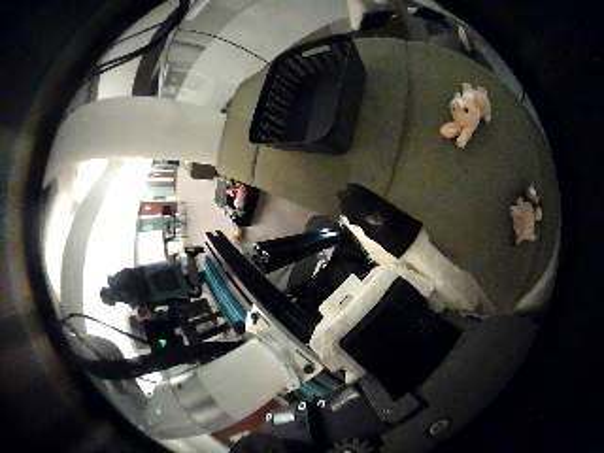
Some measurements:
Input: What depth does the camera see the black slatted container at in metres? Answer in a sentence. If something is missing from the image, reply "missing".
Output: The black slatted container sits 0.415 m from the camera.
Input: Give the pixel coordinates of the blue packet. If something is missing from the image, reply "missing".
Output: missing
Input: How far from the camera would you say the point at (233, 163) is in metres? Answer in a sentence.
Output: In camera coordinates, the point at (233, 163) has a depth of 0.773 m.
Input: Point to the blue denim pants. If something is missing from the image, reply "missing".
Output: missing
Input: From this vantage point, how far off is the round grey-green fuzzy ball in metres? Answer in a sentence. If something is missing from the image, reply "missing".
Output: missing
